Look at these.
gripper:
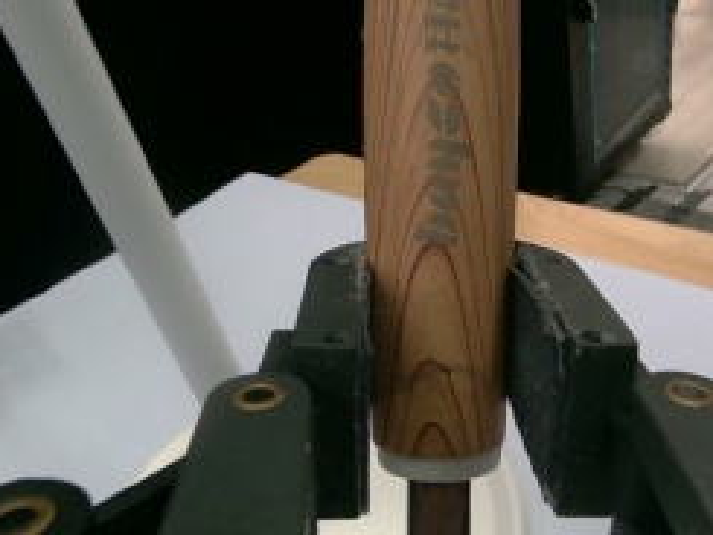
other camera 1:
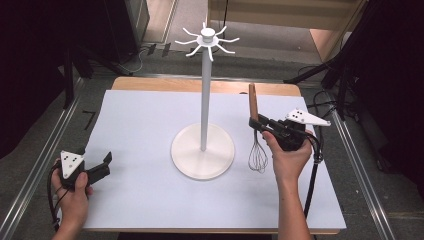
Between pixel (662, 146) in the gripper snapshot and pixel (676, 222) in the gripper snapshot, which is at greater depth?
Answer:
Pixel (662, 146) in the gripper snapshot is further.
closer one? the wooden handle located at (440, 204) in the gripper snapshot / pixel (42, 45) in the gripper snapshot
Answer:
The closer one is the wooden handle located at (440, 204) in the gripper snapshot.
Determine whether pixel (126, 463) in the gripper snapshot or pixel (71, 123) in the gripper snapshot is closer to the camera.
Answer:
I'd say pixel (71, 123) in the gripper snapshot.
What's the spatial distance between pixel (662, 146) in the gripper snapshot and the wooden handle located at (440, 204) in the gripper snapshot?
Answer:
The distance is about 216.2 cm.
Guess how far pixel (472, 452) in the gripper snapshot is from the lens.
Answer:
About 9.2 cm.
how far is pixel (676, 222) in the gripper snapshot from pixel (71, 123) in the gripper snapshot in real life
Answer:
Just about 171.6 cm.
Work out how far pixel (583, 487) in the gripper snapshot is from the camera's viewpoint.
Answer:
Approximately 7.6 cm.
